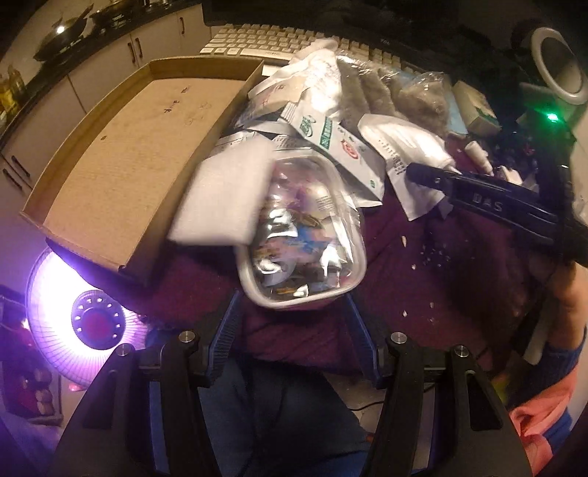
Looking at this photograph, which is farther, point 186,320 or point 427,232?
point 427,232

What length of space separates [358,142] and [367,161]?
0.068ft

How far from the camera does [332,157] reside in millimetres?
163

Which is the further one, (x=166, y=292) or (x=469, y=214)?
(x=469, y=214)

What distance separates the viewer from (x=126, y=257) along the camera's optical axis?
15.1 centimetres

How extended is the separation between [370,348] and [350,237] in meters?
0.074

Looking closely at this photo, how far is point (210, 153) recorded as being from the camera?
0.182m

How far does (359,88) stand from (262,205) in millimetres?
167

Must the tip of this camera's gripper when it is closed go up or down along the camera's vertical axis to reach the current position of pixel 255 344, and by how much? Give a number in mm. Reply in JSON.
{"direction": "down", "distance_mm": 35}

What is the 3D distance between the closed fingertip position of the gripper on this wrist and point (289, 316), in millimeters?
24

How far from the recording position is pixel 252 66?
23.0 centimetres

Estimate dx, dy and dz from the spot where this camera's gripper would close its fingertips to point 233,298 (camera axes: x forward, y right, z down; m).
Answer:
(-0.027, -0.027, -0.007)

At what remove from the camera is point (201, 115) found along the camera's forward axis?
218 millimetres

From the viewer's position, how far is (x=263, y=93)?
0.661 ft

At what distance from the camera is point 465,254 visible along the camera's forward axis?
0.610 feet

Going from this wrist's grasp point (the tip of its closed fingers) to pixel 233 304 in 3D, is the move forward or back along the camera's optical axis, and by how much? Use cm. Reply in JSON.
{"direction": "back", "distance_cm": 3.0}

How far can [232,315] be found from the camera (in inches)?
3.83

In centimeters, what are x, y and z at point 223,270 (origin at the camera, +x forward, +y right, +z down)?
(15.3, -4.8, 2.1)

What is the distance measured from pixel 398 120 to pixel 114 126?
34.7 cm

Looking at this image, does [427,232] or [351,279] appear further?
[427,232]

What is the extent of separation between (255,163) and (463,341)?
236 mm

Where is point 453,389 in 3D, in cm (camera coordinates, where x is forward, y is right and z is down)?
(4.7, 5.3, 4.9)

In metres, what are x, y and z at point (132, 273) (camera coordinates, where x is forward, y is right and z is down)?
(0.112, -0.097, 0.020)

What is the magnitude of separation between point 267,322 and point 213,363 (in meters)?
0.080

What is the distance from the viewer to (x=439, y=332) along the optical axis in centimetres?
15.3
